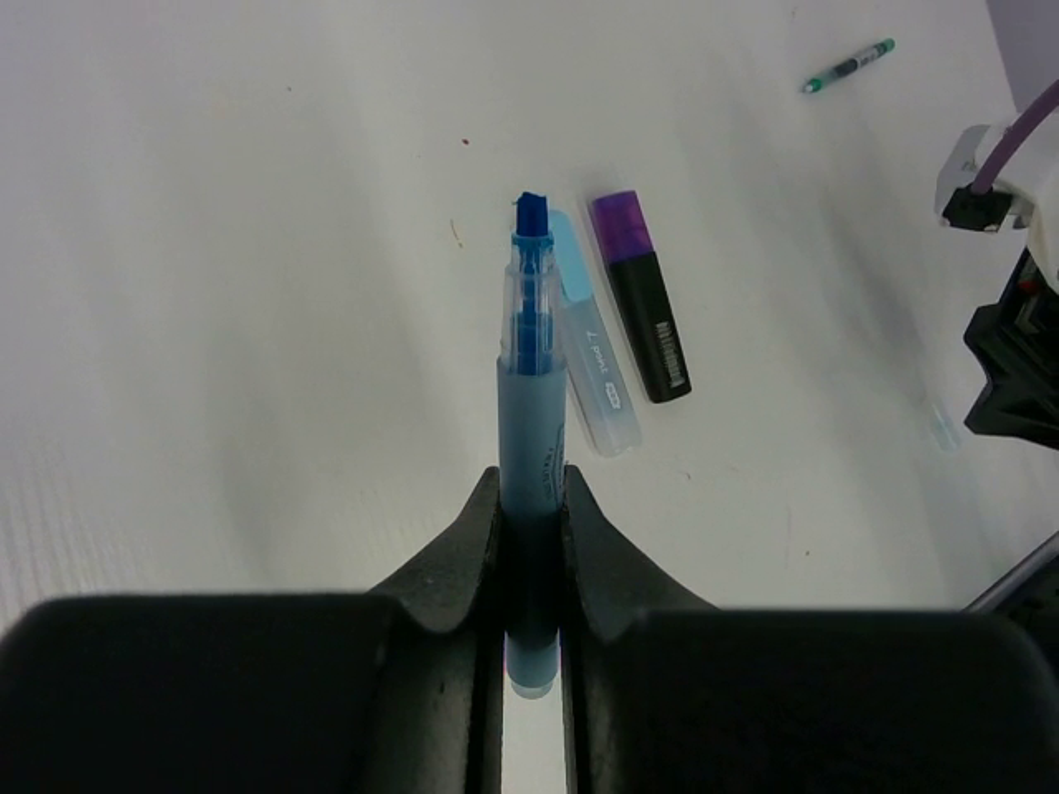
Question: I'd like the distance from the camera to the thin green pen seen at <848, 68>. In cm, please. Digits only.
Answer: 44.3

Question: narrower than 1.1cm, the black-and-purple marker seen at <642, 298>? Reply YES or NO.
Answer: NO.

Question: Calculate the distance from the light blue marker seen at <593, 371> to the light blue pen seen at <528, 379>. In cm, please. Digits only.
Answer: 19.8

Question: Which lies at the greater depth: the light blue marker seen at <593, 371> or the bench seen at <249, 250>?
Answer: light blue marker

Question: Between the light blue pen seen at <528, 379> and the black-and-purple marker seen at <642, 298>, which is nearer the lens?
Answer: light blue pen

